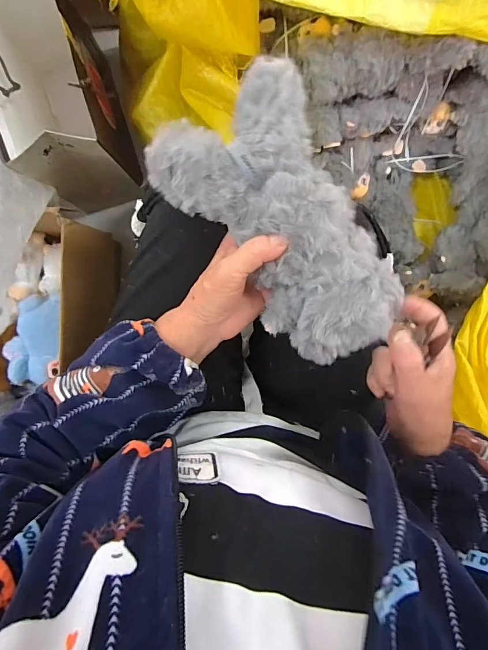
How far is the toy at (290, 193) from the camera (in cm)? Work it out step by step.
Edge pixels: (252, 63), (385, 340)
Real span ≈ 23.7 cm
Span in pixels = √((385 − 252)² + (340 − 63)²) = 307 px
Focal length ≈ 380 px
Distance = focal length × real span ÷ span in pixels = 380 × 23.7 ÷ 307 = 29.3 cm
